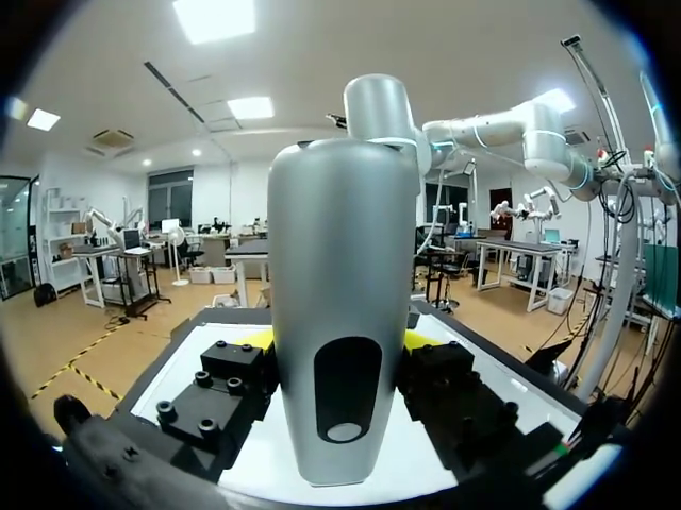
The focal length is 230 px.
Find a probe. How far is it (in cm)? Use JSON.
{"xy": [342, 309], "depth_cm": 7.0}
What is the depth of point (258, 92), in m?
2.171
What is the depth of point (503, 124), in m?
0.391
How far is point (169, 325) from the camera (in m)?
1.695
